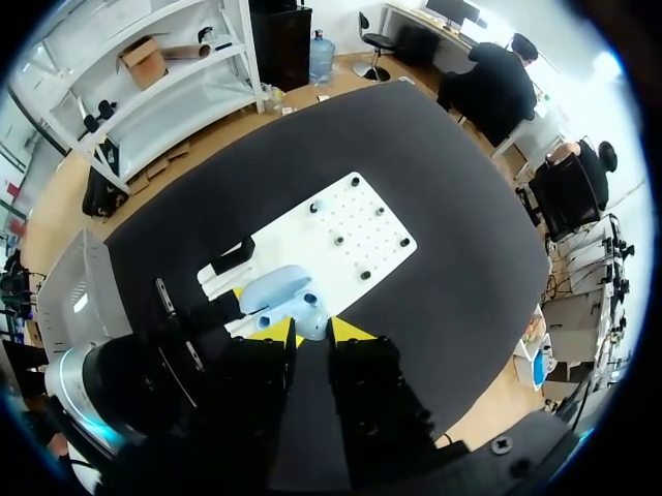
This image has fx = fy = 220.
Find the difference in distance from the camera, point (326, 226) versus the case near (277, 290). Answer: Around 18.4 centimeters deeper.
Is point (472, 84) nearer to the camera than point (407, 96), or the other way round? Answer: Point (407, 96) is in front.
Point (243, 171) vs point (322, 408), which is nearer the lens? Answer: Point (322, 408), it seems.
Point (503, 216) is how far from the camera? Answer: 35.5 centimeters from the camera.
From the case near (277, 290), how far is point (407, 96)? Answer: Around 55.9 centimeters, point to point.
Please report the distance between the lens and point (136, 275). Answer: That's 27.6 centimeters.
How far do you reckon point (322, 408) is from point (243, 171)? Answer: Somewhere around 39.0 centimeters.
